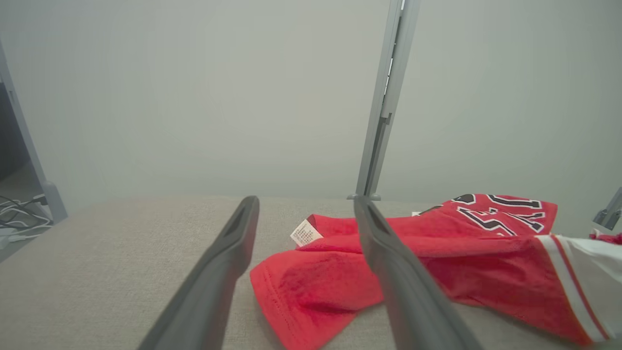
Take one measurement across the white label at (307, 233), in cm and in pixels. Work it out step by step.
True size ≈ 3.2 cm
Opposite edges: (297, 244), (314, 227)
Size in the image = √((314 − 297)² + (244 − 227)²) = 24 px
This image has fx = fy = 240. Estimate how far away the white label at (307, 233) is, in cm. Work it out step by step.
Distance from the camera = focal length × true size ÷ size in the image = 240 × 3.2 ÷ 24 = 32.0 cm
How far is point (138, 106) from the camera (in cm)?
59.7
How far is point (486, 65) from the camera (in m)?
0.62
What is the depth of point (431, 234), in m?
0.28
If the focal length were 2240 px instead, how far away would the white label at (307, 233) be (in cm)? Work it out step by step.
Distance from the camera = focal length × true size ÷ size in the image = 2240 × 3.2 ÷ 24 = 298.7 cm
